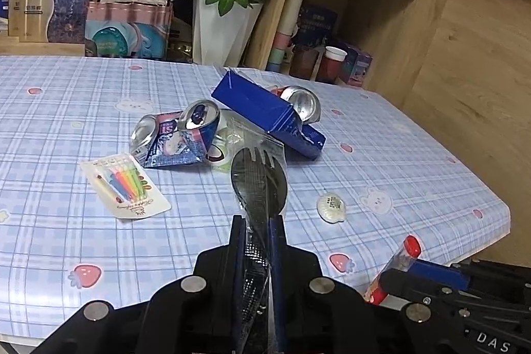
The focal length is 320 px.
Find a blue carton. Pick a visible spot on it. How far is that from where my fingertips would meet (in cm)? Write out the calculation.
Where the fingertips would meet: at (254, 224), depth ≈ 13.1 cm
Blue carton: at (258, 105), depth ≈ 38.2 cm
Forward = object depth − fingertip depth = 38.2 − 13.1 = 25.1 cm
Right of the fingertips ≈ 0.4 cm
Down from the fingertips ≈ -7.9 cm
Total distance = √(forward² + right² + down²) = √(25.1² + 0.4² + (-7.9)²) = 26.3 cm
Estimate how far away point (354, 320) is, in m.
0.064
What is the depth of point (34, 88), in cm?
45.1
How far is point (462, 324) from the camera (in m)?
0.116
